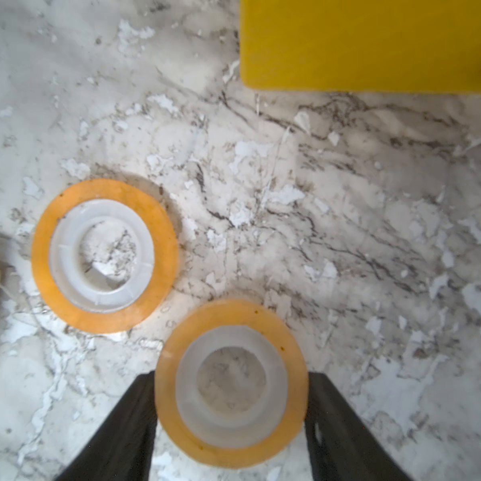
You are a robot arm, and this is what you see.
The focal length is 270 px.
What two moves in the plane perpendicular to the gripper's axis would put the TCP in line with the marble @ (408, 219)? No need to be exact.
The sideways and vertical offset from the gripper's axis to the marble @ (408, 219) is 7 centimeters right and 5 centimeters up.
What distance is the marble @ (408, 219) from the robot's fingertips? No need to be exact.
Distance from the claw tips to the marble @ (408, 219) is estimated at 9 centimeters.
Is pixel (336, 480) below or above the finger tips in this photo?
Pixel (336, 480) appears below the finger tips in the photo.
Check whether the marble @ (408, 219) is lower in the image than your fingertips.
No.
